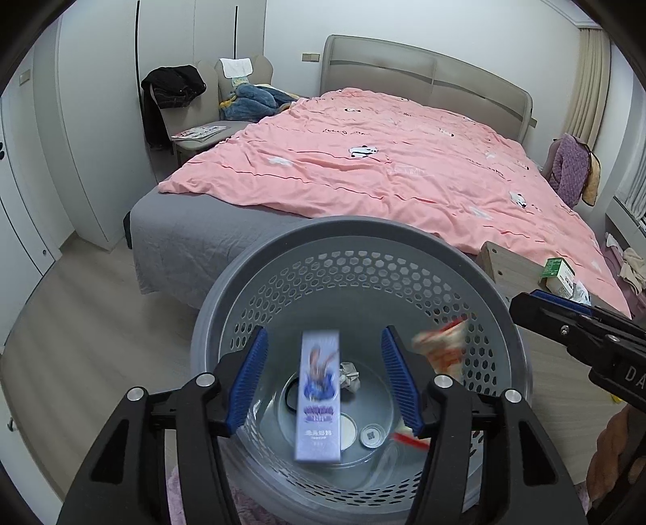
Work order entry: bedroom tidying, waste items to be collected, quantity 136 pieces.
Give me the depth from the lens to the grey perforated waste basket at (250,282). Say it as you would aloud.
Nineteen centimetres

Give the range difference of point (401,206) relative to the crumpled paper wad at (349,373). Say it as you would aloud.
Sixteen centimetres

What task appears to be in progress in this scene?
A gripper appears to be moving small items into or out of a round grey container.

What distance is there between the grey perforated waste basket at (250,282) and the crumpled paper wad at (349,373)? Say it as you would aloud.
Twenty-one centimetres

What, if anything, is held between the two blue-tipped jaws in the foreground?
A small purple box

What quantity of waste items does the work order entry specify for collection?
136 pieces

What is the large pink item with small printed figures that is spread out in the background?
It is a duvet or bed cover lying on the bed.

